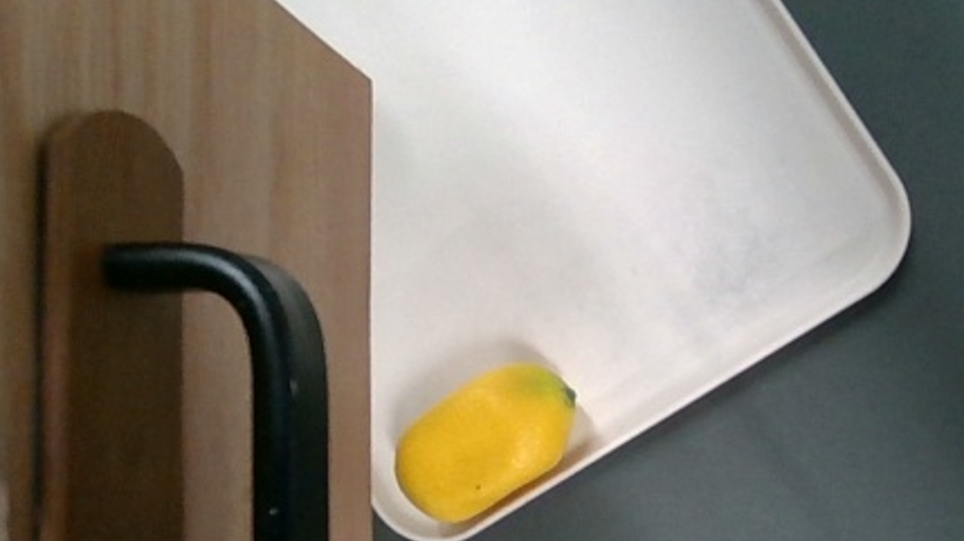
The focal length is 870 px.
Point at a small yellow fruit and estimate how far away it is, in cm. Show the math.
Position in the image: (495, 434)
Opposite edges: (406, 490), (568, 389)
Span in pixels = sqrt((568 - 406)^2 + (490 - 389)^2) = 191 px
Actual span: about 8.0 cm
Distance = focal length * actual span / span in pixels = 870 * 8.0 / 191 = 36.4 cm
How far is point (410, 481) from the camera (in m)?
0.361
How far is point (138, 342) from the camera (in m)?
0.144
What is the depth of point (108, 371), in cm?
13.8
